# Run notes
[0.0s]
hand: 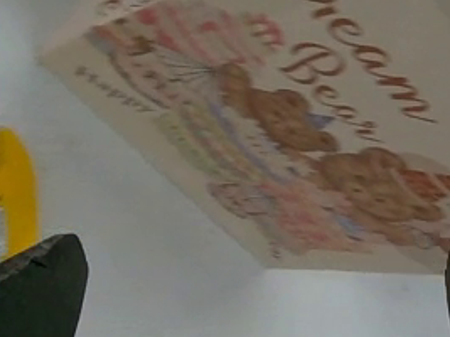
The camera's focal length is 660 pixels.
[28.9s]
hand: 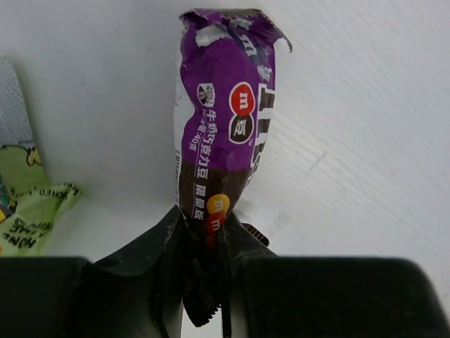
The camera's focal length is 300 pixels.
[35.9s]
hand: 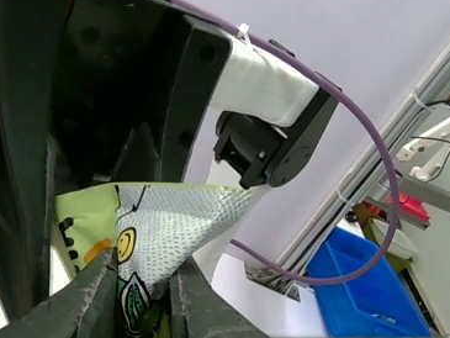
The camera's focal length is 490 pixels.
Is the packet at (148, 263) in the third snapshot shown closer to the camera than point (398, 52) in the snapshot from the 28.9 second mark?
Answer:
yes
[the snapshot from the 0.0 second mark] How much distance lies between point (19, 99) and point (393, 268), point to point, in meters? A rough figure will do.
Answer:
0.22 metres
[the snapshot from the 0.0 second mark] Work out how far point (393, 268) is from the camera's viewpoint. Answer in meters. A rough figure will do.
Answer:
0.37 metres
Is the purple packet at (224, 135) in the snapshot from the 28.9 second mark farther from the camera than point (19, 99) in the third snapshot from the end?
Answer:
no
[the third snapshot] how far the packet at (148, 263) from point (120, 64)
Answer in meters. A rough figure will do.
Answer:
0.09 metres
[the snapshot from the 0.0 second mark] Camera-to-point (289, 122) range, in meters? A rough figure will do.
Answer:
0.30 metres
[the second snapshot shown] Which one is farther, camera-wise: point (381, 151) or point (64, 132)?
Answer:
point (381, 151)
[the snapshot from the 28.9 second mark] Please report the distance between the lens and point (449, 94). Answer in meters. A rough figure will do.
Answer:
0.16 metres
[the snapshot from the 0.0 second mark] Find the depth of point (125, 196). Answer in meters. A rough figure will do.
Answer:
0.38 metres
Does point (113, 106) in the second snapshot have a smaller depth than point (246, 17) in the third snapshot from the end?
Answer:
yes
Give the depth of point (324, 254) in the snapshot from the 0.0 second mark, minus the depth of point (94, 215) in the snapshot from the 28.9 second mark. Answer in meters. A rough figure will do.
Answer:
0.25 metres
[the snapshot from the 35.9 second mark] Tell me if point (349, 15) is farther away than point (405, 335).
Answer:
no
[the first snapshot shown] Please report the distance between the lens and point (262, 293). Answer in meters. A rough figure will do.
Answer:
0.45 metres
